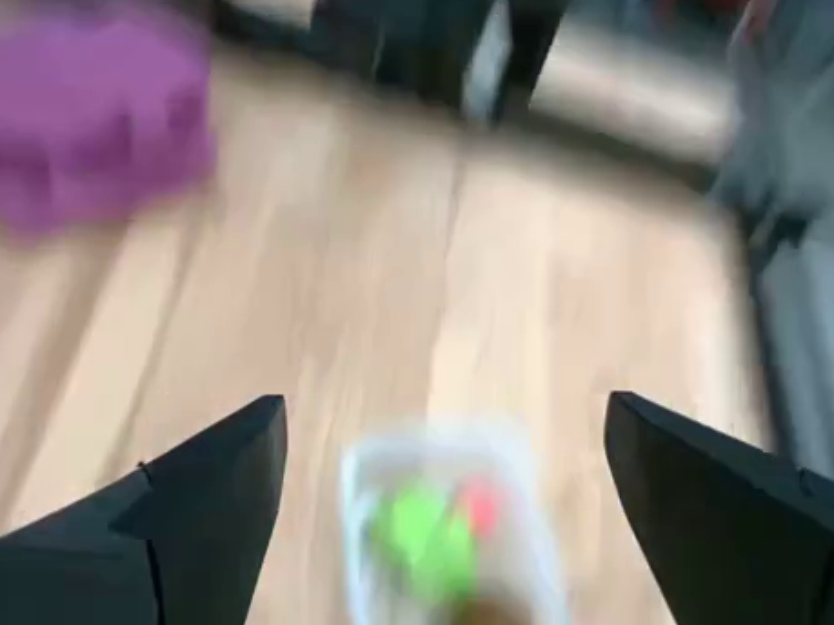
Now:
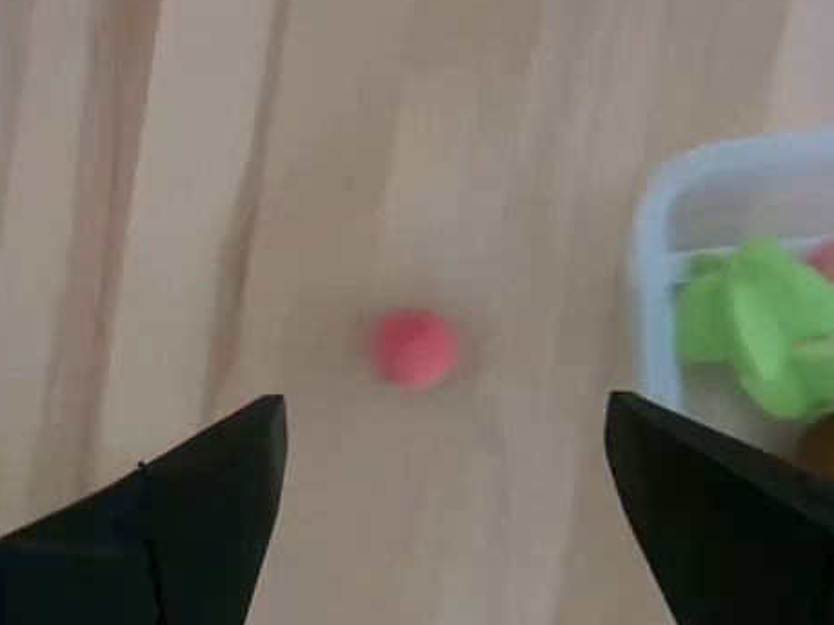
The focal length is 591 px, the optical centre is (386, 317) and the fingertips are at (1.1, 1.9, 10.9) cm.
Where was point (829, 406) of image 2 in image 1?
[460, 594]
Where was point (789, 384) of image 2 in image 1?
[431, 575]
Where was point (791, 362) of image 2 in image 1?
[431, 562]
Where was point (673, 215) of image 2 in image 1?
[357, 472]
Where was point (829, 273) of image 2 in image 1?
[451, 510]
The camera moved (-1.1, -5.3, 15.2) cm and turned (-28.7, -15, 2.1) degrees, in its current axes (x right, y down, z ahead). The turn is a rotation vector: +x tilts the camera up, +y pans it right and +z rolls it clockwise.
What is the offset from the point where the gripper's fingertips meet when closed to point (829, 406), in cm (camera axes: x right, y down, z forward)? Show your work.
In image 1: (460, 594)
Lens distortion: small
With the camera's turn undone = (460, 594) rotated by (28.7, 15, -2.1) degrees = (619, 280)
Shift in x = 619 − 829 = -210 px
Pixels from centre = 619 − 386 = 233 px
Depth = (focal length × move right − pixels from centre × move ahead) ÷ shift = (591 × (-1.1) − 233 × 15.2) ÷ (-210) = (-650.1 − 3541.6) ÷ (-210) = -4191.7 ÷ (-210) = 20.0 cm
Right of the camera ≈ 15.2 cm
Down from the camera ≈ 3.0 cm
From the fingertips = (right, down, depth) − fingertips = (15.2, 3.0, 20.0) − (1.1, 1.9, 10.9) = (14.1, 1.1, 9.1) cm
Would the fingertips close on that exact spot? no
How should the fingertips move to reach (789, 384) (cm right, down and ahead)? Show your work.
In image 1: (431, 575)
Lens distortion: small
With the camera's turn undone = (431, 575) rotated by (28.7, 15, -2.1) degrees = (590, 263)
Shift in x = 590 − 789 = -199 px
Pixels from centre = 590 − 386 = 204 px
Depth = (focal length × move right − pixels from centre × move ahead) ÷ shift = (591 × (-1.1) − 204 × 15.2) ÷ (-199) = (-650.1 − 3100.8) ÷ (-199) = -3750.9 ÷ (-199) = 18.8 cm
Right of the camera ≈ 13.0 cm
Down from the camera ≈ 2.1 cm
From the fingertips = (right, down, depth) − fingertips = (13.0, 2.1, 18.8) − (1.1, 1.9, 10.9) = (11.9, 0.2, 7.9) cm
Would the fingertips close on that exact spot? no
